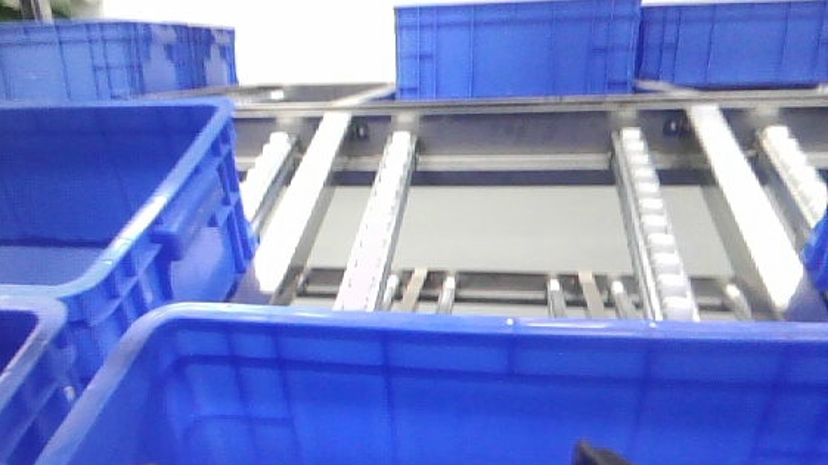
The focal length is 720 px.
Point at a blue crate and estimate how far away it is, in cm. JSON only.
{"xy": [366, 455], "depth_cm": 46.6}
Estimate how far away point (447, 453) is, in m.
0.452
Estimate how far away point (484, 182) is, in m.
1.030
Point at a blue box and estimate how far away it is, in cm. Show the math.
Position in the image: (554, 47)
Opposite edges: (397, 54), (635, 44)
Span in the image = √((635 - 397)² + (54 - 44)²) = 238 px
Actual span ≈ 41.1 cm
Depth = focal length × actual span / span in the image = 720 × 41.1 / 238 = 124.3 cm
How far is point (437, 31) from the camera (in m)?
1.313
